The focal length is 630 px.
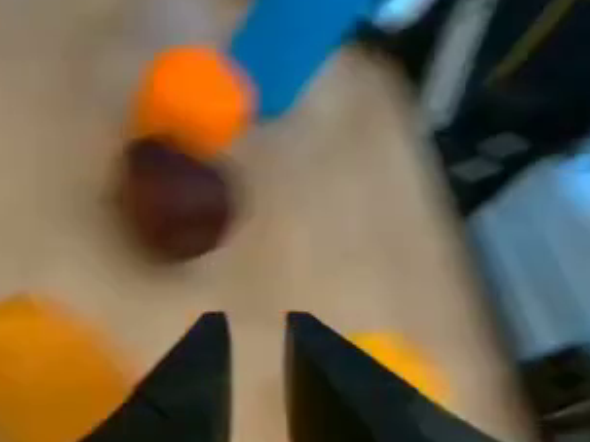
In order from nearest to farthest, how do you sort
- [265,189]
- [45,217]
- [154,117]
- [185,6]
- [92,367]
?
[92,367]
[45,217]
[154,117]
[265,189]
[185,6]

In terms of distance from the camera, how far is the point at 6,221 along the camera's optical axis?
0.307m

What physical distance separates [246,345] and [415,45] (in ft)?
1.701

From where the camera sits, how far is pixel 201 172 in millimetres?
339

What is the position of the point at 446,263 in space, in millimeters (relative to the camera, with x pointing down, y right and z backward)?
(35, 121, -545)

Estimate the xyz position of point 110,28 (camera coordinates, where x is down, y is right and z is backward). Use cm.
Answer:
(-14.8, -14.2, -46.8)

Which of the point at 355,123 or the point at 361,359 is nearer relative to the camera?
the point at 361,359

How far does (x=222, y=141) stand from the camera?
0.396m

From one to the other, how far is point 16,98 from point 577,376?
16.99 inches

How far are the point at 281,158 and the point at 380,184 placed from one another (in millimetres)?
108

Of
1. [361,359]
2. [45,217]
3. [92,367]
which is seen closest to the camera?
[361,359]

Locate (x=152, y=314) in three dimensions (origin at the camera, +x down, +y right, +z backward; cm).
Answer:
(5.0, -7.7, -33.0)

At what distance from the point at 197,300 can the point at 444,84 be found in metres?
0.457

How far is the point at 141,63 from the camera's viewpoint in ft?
1.520

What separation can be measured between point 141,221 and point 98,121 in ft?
0.327

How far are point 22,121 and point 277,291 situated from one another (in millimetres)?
188

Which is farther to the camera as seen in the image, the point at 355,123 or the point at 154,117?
the point at 355,123

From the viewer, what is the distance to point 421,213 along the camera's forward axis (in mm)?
572

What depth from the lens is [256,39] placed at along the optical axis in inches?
19.58

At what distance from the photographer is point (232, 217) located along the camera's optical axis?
35.0cm

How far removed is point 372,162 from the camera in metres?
0.578

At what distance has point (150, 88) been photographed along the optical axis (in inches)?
15.17
